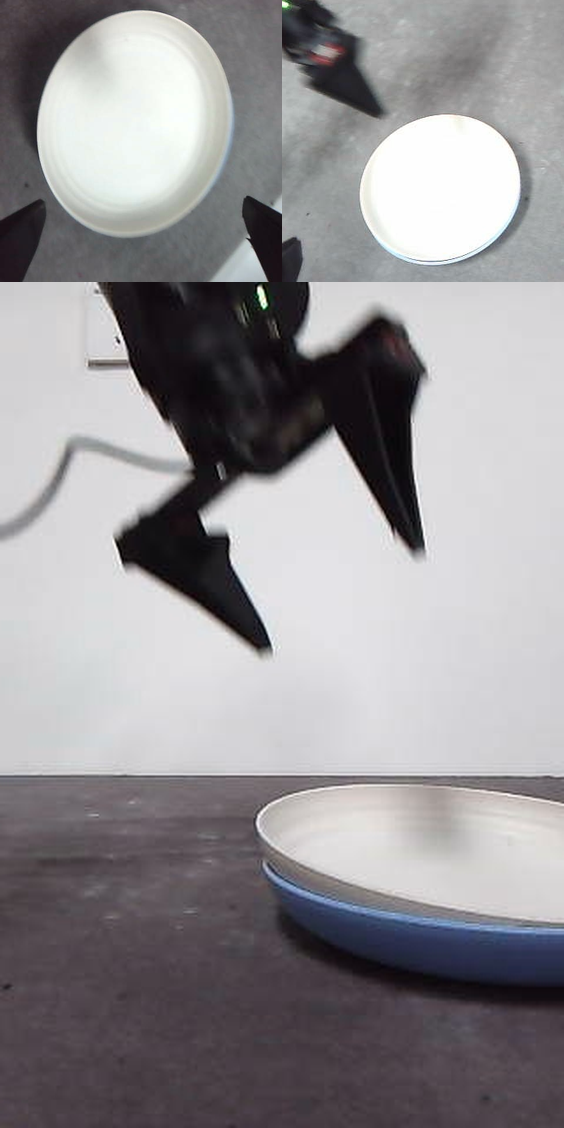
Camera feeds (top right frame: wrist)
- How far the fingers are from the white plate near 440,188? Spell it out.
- Thirty-six centimetres.
